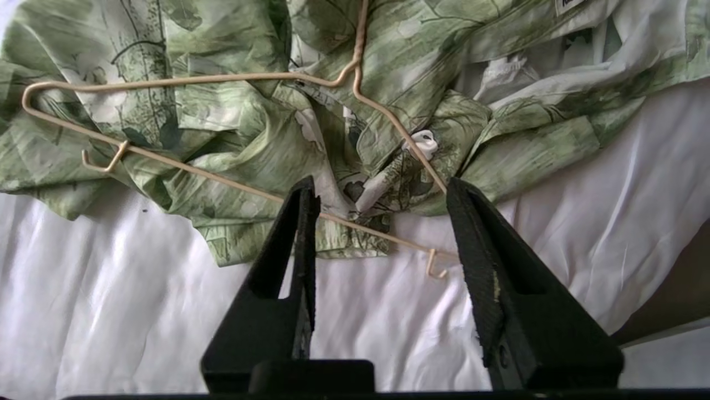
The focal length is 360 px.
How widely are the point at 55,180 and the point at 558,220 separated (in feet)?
1.467

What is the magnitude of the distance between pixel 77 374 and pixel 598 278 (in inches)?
21.85

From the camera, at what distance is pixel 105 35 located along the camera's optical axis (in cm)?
24.7

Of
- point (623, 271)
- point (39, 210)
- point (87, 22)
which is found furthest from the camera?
point (623, 271)

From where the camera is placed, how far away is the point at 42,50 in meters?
0.240

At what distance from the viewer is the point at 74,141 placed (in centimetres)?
26.5

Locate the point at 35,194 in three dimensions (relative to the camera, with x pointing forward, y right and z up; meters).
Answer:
(0.290, -0.265, 0.006)

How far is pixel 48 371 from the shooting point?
0.351 meters

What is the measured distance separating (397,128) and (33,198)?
31.1 centimetres

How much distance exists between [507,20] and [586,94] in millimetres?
91

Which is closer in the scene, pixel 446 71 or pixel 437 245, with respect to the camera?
pixel 446 71

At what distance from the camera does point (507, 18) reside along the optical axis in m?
0.247

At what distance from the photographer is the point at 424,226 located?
34.3cm

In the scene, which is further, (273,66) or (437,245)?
(437,245)

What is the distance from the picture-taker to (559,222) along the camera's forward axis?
358 millimetres

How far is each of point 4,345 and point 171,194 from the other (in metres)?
0.240

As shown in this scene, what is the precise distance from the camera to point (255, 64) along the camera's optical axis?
0.258 metres

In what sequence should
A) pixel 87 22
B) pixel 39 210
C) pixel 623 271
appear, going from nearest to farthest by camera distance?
pixel 87 22 < pixel 39 210 < pixel 623 271

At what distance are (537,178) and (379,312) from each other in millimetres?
201

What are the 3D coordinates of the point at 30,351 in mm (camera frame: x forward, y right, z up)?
(341, -316, -145)

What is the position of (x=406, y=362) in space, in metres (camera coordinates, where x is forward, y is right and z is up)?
(0.393, 0.055, -0.178)

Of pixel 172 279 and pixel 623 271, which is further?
pixel 623 271

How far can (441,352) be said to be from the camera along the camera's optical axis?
0.393 meters
